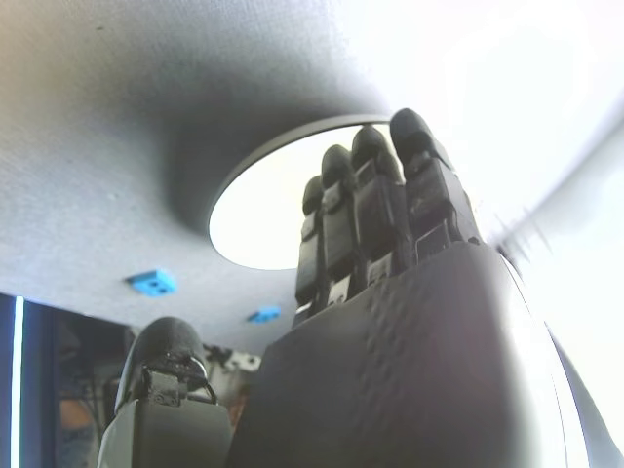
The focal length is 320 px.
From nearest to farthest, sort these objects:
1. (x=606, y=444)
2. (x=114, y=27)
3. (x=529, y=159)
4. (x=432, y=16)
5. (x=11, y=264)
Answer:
(x=114, y=27) < (x=432, y=16) < (x=11, y=264) < (x=529, y=159) < (x=606, y=444)

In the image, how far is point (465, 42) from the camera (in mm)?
188

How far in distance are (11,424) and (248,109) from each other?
52.3 centimetres

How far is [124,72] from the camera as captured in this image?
0.138 m

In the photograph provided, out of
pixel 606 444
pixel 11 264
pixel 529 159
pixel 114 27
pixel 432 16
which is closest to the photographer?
pixel 114 27

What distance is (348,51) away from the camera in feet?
0.546

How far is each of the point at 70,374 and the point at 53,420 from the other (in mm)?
798

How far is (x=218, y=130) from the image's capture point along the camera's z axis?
183mm

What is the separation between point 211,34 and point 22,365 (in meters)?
0.556

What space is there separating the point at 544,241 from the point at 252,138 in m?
0.555

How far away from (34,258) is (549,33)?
1.271ft

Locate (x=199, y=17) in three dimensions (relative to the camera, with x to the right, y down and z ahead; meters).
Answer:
(-0.055, -0.094, 0.129)

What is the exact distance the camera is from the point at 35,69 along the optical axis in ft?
0.408

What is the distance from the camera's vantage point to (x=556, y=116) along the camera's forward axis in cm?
30.6

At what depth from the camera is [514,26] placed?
0.627ft

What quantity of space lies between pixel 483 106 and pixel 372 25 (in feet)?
0.441

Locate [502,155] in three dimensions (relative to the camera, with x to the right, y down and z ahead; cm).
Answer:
(17.8, -9.9, 33.7)

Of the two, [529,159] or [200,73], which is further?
[529,159]

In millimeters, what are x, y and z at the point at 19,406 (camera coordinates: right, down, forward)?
(-420, 210, 413)

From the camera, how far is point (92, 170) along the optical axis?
17.7 centimetres

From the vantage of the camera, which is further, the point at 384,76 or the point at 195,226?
the point at 195,226

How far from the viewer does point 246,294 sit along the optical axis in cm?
44.1

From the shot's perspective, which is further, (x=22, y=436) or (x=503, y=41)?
(x=22, y=436)
